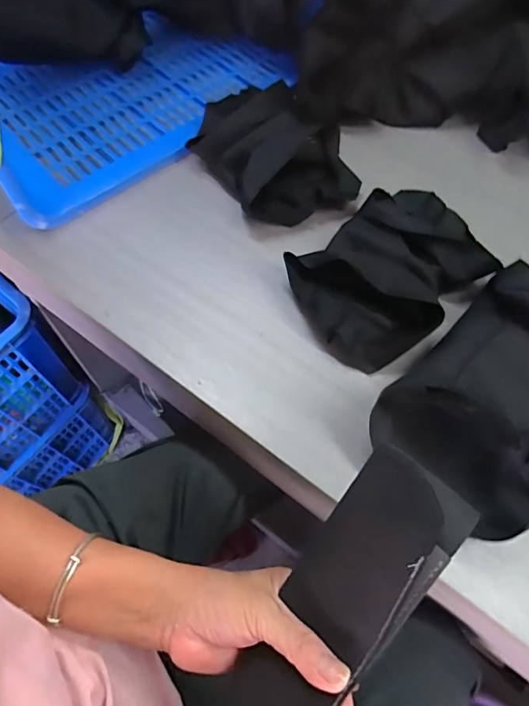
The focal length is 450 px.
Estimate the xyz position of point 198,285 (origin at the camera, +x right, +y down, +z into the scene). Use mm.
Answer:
(-77, -79, 518)

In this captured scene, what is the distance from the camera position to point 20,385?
28.47 inches

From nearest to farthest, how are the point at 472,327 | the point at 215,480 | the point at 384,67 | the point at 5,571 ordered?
the point at 5,571 → the point at 472,327 → the point at 215,480 → the point at 384,67

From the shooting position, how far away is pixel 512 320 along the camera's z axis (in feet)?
1.496

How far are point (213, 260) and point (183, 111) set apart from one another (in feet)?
0.841

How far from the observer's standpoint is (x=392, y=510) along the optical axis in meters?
0.290

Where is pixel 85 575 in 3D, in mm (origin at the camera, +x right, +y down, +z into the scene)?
(-128, 157, 324)

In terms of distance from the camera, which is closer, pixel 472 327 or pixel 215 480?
pixel 472 327

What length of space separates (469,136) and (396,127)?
0.102m

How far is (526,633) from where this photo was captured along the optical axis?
38.5cm

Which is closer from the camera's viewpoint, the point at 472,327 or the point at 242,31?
the point at 472,327

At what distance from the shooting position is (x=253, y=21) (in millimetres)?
655

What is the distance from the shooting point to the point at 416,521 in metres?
0.277

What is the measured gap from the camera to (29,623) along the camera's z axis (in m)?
0.299

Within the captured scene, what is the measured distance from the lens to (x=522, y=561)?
16.11 inches

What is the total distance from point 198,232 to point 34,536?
36.3 cm

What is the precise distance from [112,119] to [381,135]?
0.371 m

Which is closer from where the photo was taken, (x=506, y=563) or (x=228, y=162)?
(x=506, y=563)

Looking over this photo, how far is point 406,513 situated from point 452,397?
0.394 feet

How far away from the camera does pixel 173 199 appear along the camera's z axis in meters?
0.567

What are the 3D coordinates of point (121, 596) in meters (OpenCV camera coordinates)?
(-0.100, 0.168, 0.320)

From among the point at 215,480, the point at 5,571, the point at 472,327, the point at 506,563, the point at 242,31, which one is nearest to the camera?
the point at 5,571

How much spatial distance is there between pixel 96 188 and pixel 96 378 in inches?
17.94
